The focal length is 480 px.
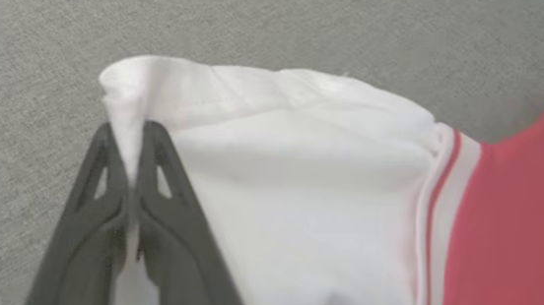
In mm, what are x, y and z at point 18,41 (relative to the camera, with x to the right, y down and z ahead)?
(-108, -47, 187)

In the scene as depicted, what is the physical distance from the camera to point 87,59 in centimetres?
19.3

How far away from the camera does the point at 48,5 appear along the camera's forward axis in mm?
205

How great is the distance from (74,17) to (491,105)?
20.2 centimetres

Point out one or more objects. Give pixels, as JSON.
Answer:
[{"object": "white sleeve", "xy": [287, 173]}]

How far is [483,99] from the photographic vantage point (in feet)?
0.86

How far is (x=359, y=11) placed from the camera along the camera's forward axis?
0.27 m

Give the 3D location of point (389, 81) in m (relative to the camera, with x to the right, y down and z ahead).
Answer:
(0.053, -0.034, 0.247)

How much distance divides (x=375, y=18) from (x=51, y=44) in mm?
168

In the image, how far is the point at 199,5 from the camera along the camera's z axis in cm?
23.3

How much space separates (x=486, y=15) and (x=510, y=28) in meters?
0.01

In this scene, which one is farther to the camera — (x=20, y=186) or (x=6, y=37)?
(x=6, y=37)

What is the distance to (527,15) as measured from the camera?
0.32 metres

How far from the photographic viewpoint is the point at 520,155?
9.42 inches

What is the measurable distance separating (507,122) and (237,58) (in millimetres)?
130

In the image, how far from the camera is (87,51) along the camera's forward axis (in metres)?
0.20
